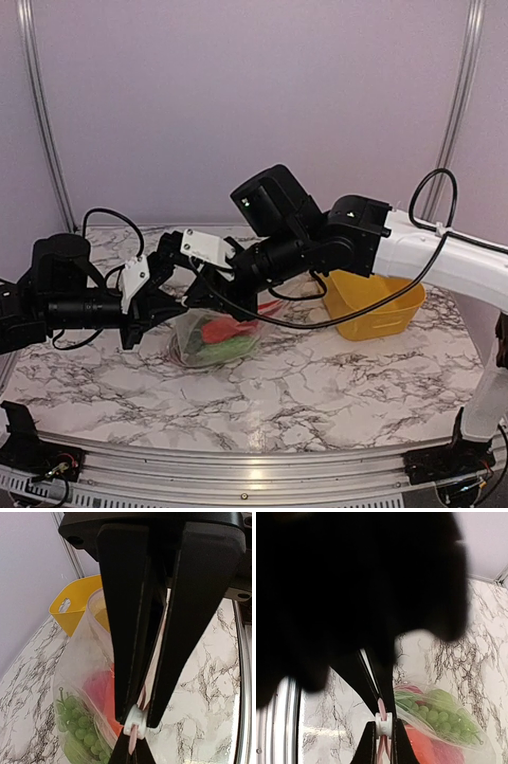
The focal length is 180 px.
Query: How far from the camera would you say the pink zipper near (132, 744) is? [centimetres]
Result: Roughly 6.8 cm.
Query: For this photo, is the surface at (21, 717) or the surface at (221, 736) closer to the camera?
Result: The surface at (221, 736).
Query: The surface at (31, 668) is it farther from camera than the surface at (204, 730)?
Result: Yes.
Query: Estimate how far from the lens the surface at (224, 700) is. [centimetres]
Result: Roughly 30.9 cm.
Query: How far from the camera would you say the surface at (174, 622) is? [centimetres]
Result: Roughly 5.3 cm.
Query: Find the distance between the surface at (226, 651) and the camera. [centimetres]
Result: Roughly 38.8 cm.
